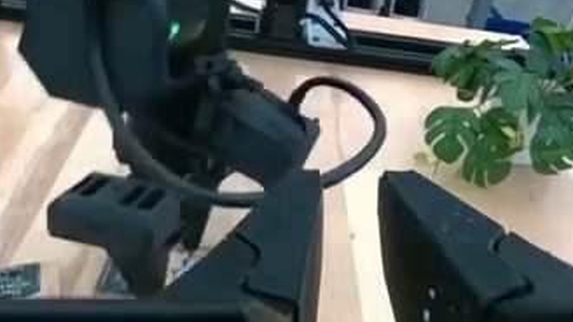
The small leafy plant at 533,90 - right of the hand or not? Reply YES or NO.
YES
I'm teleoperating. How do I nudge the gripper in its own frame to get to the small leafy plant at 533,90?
right 7.9 inches, down 4.9 inches, forward 14.6 inches
